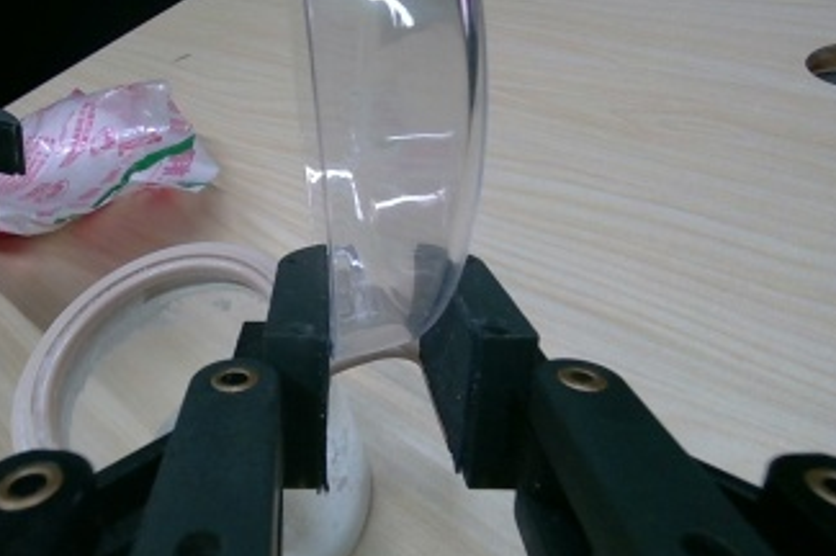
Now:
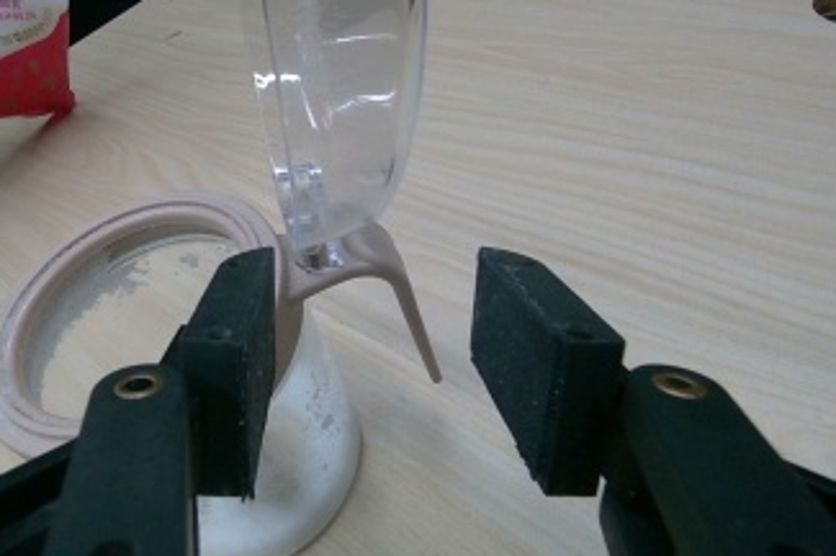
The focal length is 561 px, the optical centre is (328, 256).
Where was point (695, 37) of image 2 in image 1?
[697, 89]
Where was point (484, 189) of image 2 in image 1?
[495, 230]
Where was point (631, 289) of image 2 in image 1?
[639, 337]
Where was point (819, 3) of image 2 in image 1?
[810, 62]
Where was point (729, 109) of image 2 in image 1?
[730, 162]
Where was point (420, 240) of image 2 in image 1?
hidden
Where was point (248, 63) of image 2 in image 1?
[259, 91]
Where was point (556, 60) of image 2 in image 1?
[563, 104]
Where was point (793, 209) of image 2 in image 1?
[793, 264]
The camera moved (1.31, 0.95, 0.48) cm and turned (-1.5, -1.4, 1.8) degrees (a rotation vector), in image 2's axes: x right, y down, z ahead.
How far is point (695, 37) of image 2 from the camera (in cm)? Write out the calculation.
Same point in image 1: (697, 89)
Lens distortion: small
Without the rotation = (697, 89) rotated by (1.5, 1.4, -1.8) degrees = (714, 58)
Parallax in y = 58 − 37 = 21 px
Pixels from centre = 58 − 256 = -198 px
Depth = (focal length × move down − pixels from centre × move ahead) / parallax = (561 × 0.95 − (-198) × 0.48) / 21 = (532.95 − (-95.04)) / 21 = 627.99 / 21 = 29.9 cm
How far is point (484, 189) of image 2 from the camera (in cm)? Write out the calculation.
Same point in image 1: (495, 230)
Lens distortion: small
Without the rotation = (495, 230) rotated by (1.5, 1.4, -1.8) degrees = (509, 210)
Parallax in x = 509 − 484 = 25 px
Pixels from centre = 509 − 328 = 181 px
Depth = (focal length × move right − pixels from centre × move ahead) / parallax = (561 × 1.31 − 181 × 0.48) / 25 = (734.91 − 86.88) / 25 = 648.03 / 25 = 25.9 cm
